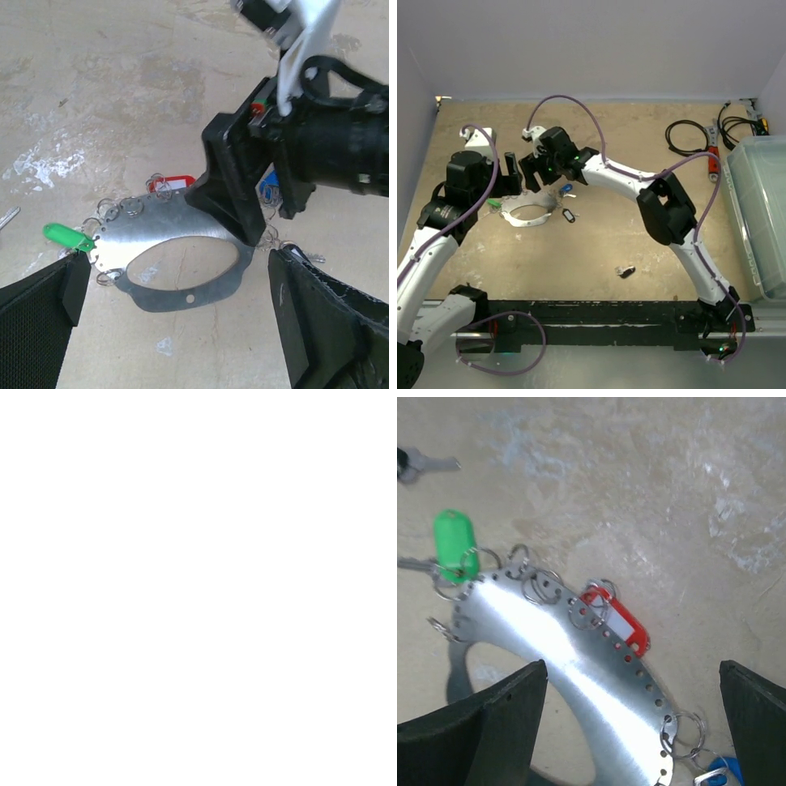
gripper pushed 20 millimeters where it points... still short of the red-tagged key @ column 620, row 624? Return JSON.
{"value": true}
